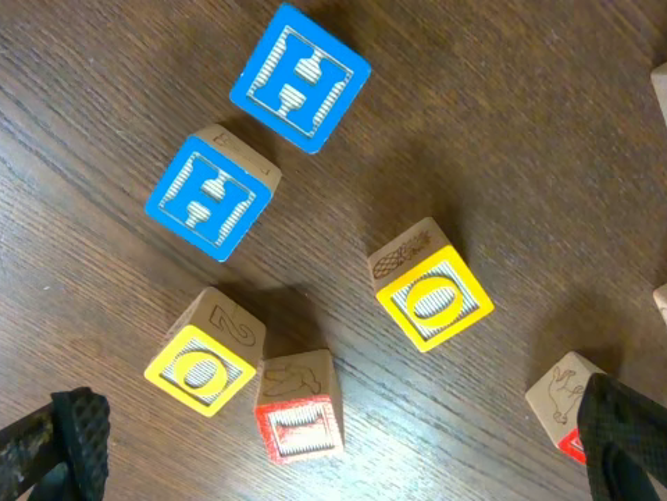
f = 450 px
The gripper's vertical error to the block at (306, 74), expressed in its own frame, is 6.1cm up.
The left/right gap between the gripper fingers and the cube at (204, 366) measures 4.4cm left.
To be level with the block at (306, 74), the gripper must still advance 6.3cm.
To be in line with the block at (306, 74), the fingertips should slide 0.6cm left.
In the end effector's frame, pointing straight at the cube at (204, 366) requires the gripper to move down.
